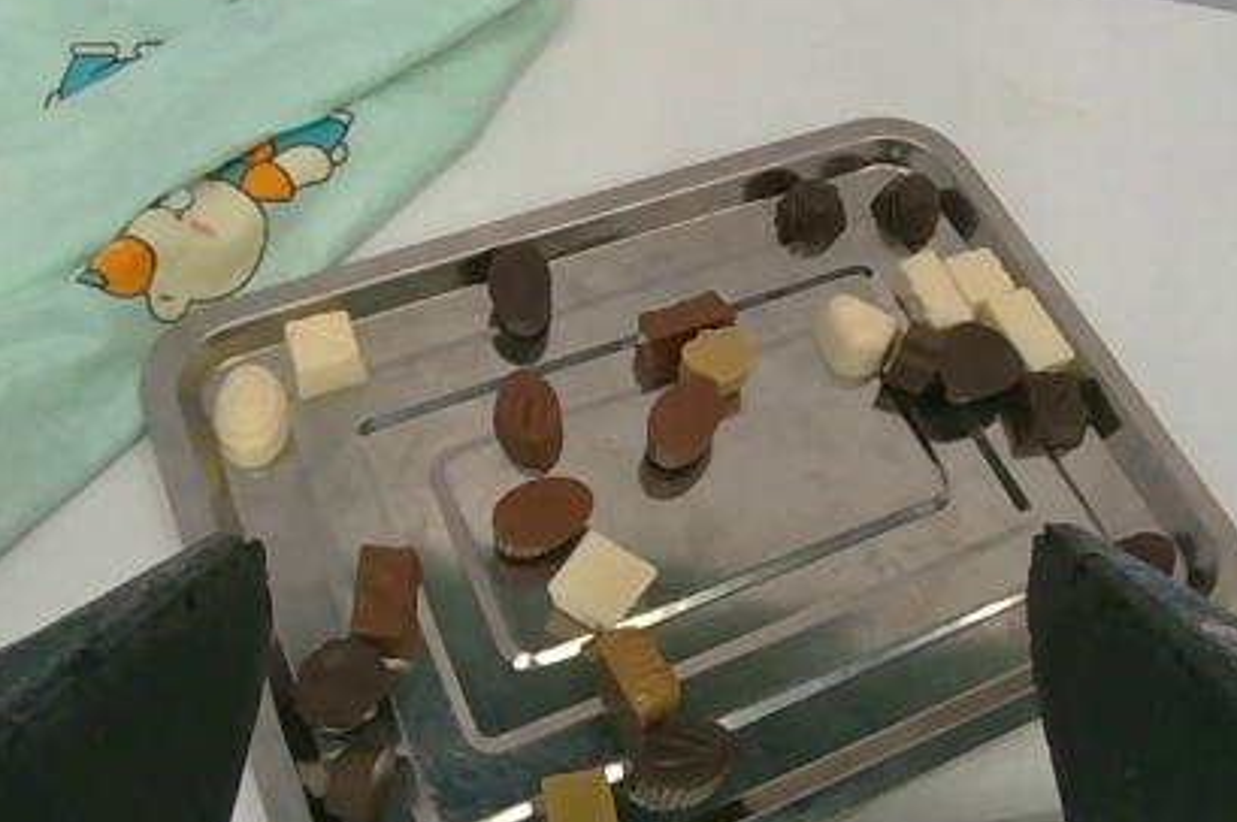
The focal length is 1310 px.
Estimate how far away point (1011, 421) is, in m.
0.50
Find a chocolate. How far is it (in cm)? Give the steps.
Location: (530, 403)
Endpoints: (529, 370), (529, 466)
Span in the image = 466 − 370 = 96 px
Real span ≈ 3.6 cm
Depth = focal length × real span ÷ span in the image = 1310 × 3.6 ÷ 96 = 49.1 cm
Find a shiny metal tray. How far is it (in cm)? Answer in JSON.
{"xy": [833, 605], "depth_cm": 45.6}
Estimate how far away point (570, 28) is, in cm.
59.7
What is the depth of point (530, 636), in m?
0.44
